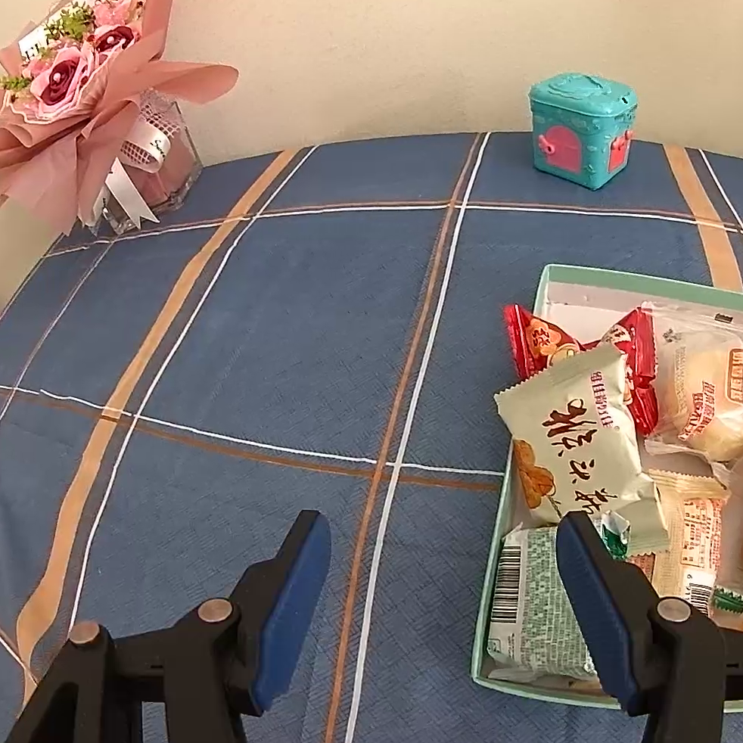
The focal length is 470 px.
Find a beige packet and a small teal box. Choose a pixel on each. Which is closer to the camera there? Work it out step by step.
Beige packet: pixel (570, 422), depth ≈ 18.4 cm
Small teal box: pixel (582, 115), depth ≈ 30.5 cm
Compare the depths: 18.4 < 30.5
Closer to the camera: beige packet
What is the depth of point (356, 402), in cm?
26.9
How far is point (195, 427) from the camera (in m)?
0.273
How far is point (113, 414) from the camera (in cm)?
29.0
